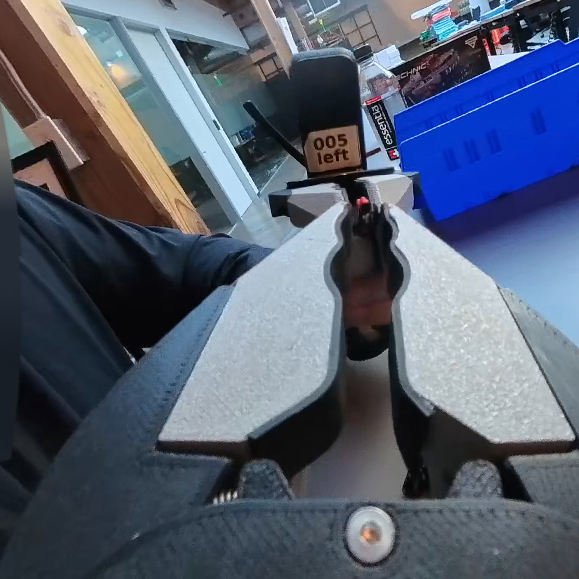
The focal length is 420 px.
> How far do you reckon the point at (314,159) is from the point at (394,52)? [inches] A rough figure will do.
Roughly 153 in in a straight line.
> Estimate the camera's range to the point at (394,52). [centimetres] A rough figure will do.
The point at (394,52) sits about 345 cm away.
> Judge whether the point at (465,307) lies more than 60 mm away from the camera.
Yes.
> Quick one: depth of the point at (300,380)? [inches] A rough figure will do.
Somewhere near 3 in.
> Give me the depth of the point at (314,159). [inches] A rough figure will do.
12 in or so.
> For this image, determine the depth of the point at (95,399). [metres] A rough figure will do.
Approximately 0.37 m.
